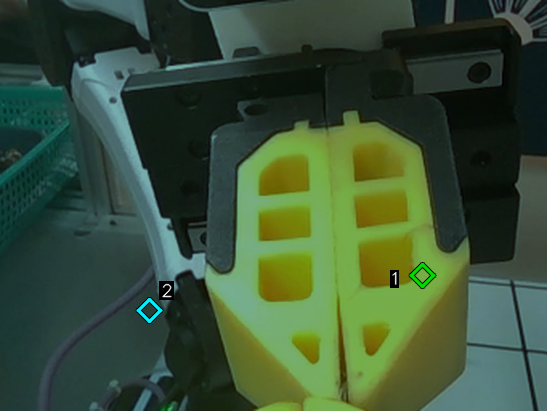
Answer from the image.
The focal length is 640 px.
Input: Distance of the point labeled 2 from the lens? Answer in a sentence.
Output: That's 64.2 centimeters.
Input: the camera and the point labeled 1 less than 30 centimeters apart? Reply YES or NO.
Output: YES
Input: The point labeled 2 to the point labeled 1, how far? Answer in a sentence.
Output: My estimate is 55.6 centimeters.
